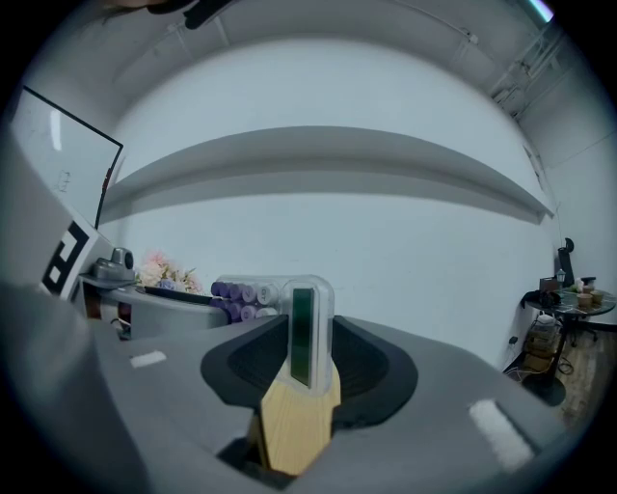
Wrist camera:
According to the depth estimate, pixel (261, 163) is 520 millimeters from the camera.
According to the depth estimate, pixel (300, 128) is 372 millimeters from the camera.
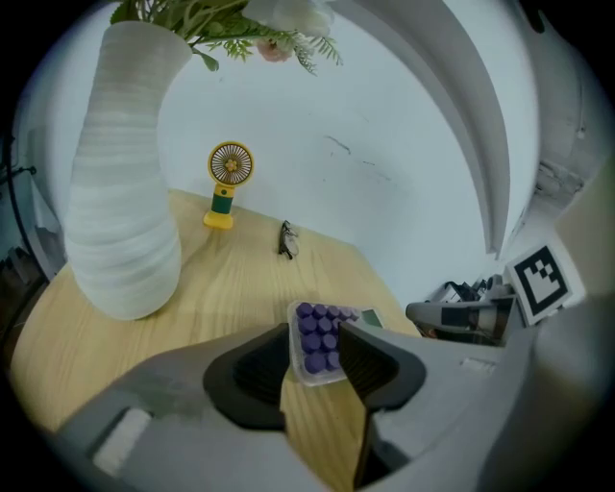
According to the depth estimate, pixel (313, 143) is 299 millimeters from the camera.
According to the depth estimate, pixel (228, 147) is 181 millimeters from the camera.
